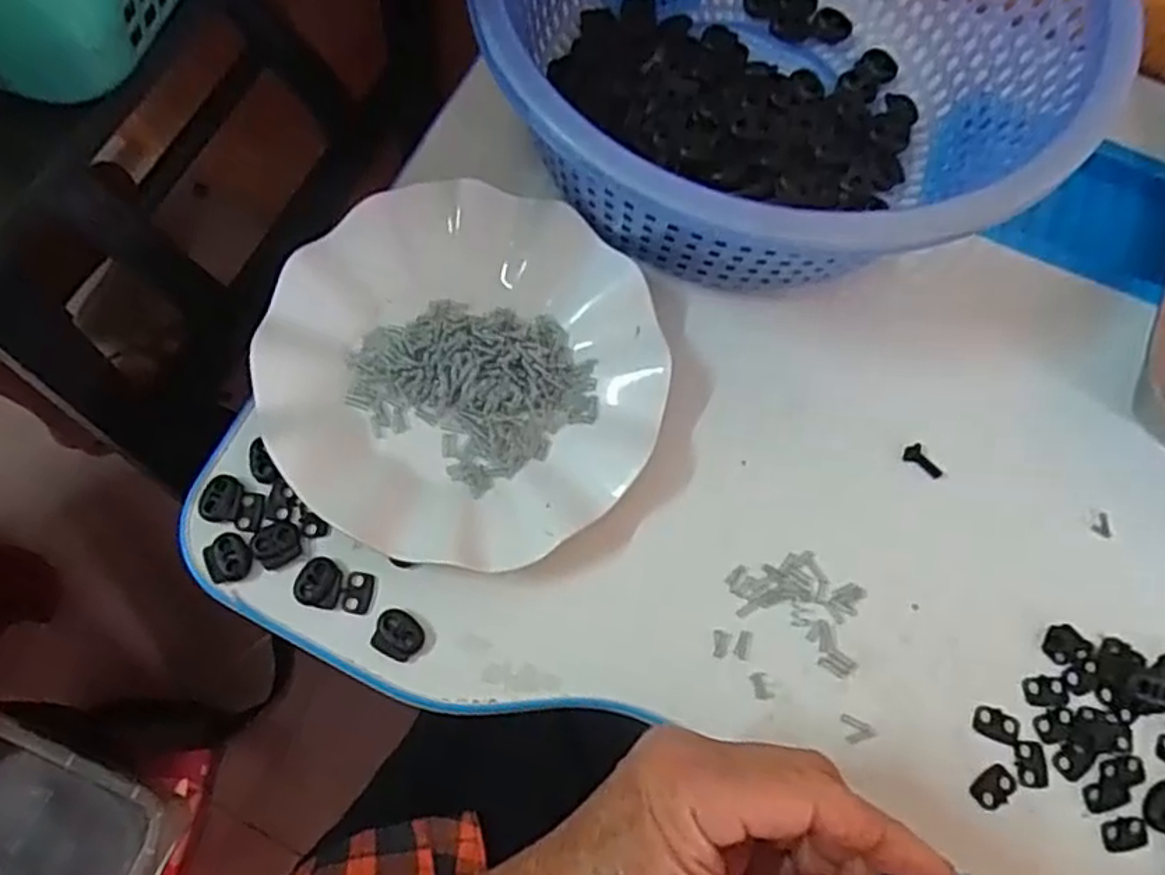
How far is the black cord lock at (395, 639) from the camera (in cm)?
34.9
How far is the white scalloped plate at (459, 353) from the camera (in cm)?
37.9
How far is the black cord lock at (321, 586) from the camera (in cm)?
35.5
